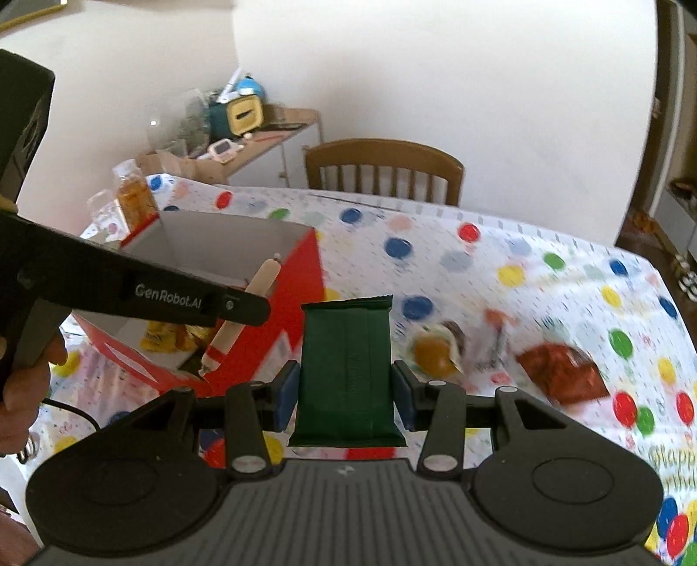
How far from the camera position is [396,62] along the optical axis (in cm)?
90.3

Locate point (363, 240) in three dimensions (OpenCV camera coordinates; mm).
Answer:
(29, -78, 507)

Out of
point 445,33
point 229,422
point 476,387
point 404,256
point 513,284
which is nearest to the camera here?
point 229,422

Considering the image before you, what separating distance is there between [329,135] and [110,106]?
0.814m

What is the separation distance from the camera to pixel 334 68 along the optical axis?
38.65 inches

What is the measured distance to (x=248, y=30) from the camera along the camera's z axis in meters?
0.937

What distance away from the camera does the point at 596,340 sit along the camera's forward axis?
0.323 metres

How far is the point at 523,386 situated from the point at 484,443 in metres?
0.078

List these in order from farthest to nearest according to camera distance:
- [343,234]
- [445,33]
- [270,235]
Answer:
[445,33], [343,234], [270,235]

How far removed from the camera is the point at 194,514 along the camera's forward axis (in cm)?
3.9

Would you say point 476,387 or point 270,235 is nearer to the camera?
point 476,387

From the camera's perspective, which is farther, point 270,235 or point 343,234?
point 343,234

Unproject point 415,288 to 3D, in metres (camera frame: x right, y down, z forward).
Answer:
(0.092, -0.003, 0.418)

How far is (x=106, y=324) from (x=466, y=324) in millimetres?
478

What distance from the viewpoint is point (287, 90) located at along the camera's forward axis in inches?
42.83

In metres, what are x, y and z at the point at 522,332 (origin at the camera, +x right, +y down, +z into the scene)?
(0.214, 0.050, 0.349)

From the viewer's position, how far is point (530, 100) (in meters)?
0.820

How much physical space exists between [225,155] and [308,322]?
792 mm

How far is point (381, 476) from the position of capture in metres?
0.053

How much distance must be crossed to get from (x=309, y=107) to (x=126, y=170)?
88.0cm

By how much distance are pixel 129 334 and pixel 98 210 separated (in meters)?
0.258

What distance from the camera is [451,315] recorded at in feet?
1.244
